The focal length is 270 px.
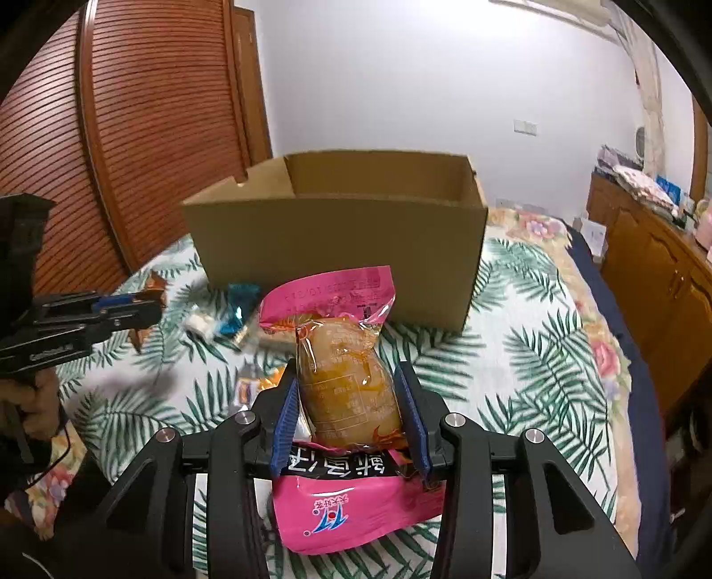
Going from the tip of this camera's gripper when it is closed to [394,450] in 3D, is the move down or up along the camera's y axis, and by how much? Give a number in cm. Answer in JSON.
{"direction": "down", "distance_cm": 2.0}

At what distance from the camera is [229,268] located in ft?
0.954

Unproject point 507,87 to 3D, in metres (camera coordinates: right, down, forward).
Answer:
(1.051, -1.373, 1.188)

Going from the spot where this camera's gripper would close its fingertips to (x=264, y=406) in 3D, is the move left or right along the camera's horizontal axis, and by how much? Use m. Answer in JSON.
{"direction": "left", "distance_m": 0.030}

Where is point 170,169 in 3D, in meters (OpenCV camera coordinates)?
(-0.633, -0.444, 0.746)

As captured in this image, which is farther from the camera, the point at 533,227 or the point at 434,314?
the point at 533,227

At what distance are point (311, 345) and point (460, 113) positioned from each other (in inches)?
78.26

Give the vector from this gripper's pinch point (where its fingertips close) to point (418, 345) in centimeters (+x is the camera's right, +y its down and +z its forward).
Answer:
(6.0, 0.8, 10.5)

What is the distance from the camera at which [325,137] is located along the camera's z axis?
1.874m

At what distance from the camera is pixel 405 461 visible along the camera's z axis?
83 mm

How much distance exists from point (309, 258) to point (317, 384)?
16.5cm

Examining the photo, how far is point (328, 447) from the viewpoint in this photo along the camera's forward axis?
8.7 cm

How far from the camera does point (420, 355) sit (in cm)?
22.5

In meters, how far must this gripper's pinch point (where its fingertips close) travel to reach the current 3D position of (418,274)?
0.115

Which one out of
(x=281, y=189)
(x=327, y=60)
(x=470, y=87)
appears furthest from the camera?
(x=327, y=60)

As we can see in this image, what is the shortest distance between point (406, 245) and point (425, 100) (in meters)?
1.864

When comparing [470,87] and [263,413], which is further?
[470,87]

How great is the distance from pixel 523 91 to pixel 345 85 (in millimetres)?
1255

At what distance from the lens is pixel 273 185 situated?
15.98 inches

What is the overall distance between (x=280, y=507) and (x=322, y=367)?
0.051 m

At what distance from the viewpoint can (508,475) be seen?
6.1cm

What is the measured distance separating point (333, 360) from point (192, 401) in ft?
0.602

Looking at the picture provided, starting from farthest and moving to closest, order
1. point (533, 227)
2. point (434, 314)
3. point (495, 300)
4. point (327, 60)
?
1. point (327, 60)
2. point (533, 227)
3. point (495, 300)
4. point (434, 314)

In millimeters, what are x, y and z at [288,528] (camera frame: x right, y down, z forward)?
(-20, 75, 63)

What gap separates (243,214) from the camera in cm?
23.3

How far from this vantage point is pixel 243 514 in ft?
0.141

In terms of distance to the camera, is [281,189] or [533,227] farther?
[533,227]
